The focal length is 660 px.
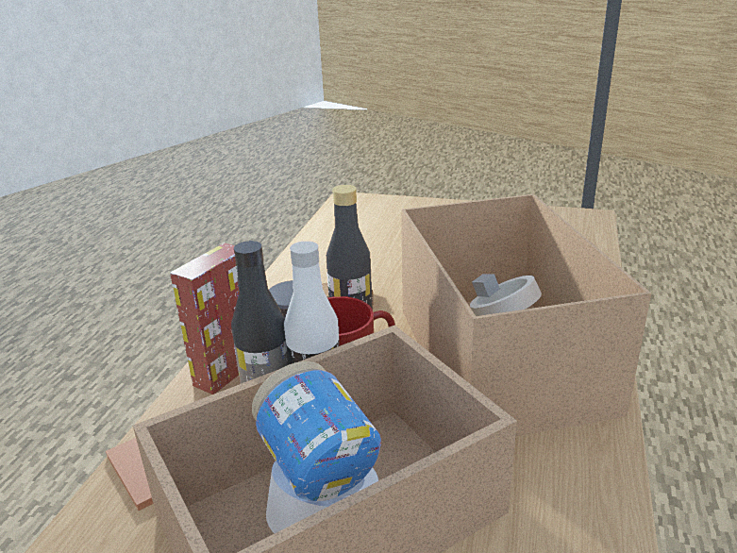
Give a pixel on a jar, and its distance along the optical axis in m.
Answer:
(314,431), 0.553 m

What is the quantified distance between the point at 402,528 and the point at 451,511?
0.185 feet

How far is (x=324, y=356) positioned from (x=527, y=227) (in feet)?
1.399

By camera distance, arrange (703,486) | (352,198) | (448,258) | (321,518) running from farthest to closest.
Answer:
1. (703,486)
2. (448,258)
3. (352,198)
4. (321,518)

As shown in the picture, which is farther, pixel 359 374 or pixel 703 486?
pixel 703 486

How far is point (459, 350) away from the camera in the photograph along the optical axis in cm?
74.0

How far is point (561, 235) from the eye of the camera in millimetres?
888

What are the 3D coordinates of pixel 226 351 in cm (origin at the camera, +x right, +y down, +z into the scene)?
(-18.3, 9.7, 85.3)

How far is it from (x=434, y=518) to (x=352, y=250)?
1.213 feet

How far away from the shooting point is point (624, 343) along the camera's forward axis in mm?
731

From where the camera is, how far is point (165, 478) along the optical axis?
0.563 m

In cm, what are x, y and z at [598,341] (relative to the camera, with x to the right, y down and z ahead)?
(25.2, 7.1, 72.3)

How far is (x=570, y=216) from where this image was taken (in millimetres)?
1305

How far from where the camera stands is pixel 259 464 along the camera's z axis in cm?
71.8

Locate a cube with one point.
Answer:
(486, 285)

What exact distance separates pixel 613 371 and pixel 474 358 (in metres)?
0.175

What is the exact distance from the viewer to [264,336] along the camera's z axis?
0.722m

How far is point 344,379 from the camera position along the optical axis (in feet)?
2.419

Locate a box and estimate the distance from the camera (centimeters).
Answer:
(209,316), 80.9 centimeters

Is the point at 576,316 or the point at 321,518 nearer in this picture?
the point at 321,518
